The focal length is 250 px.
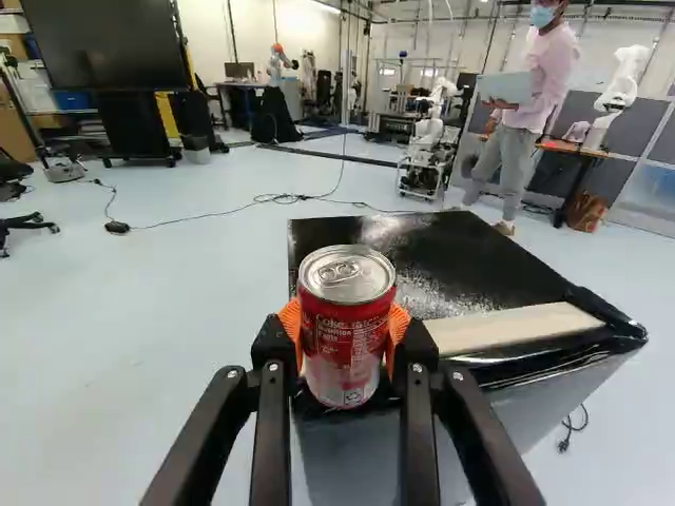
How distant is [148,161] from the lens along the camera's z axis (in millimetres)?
3715

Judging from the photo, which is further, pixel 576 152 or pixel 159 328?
pixel 576 152

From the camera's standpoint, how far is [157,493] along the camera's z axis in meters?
0.075

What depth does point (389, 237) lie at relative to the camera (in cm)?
54.3

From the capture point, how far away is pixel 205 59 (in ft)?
17.454

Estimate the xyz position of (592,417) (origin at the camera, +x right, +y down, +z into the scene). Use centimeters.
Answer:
(102.8, 64.0, 101.9)

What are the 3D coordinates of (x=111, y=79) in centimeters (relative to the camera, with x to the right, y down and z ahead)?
(-265.2, -209.4, 273.0)

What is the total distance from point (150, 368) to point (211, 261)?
818 millimetres

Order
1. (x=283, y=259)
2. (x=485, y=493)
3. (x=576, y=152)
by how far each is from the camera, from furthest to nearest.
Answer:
(x=576, y=152), (x=283, y=259), (x=485, y=493)

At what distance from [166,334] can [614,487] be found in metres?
1.919

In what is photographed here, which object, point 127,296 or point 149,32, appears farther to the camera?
point 149,32

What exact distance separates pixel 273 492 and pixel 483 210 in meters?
3.201

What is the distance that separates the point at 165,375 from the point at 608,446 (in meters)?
1.800

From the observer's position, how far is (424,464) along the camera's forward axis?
0.086m

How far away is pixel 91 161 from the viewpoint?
365.3 centimetres

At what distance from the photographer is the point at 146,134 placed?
3.309m

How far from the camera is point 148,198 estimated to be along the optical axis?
2.604 metres
